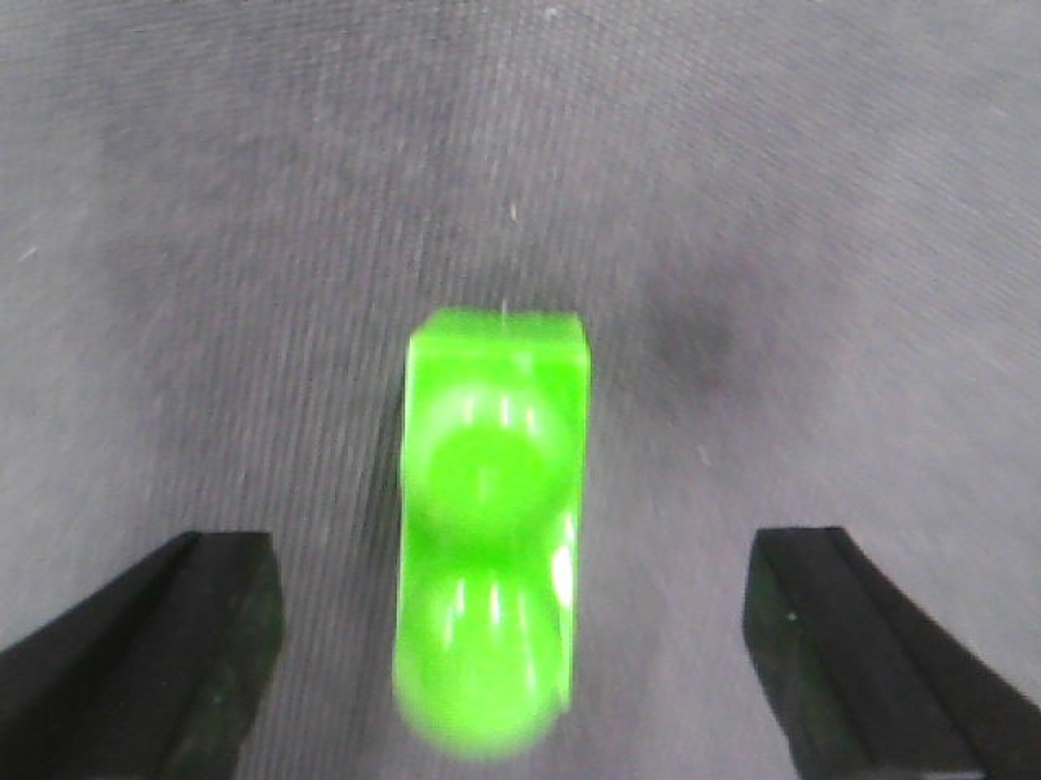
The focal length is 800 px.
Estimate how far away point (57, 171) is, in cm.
16.3
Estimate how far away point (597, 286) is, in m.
0.163
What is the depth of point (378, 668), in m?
0.180
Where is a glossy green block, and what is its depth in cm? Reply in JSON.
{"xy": [496, 382], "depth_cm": 12.3}
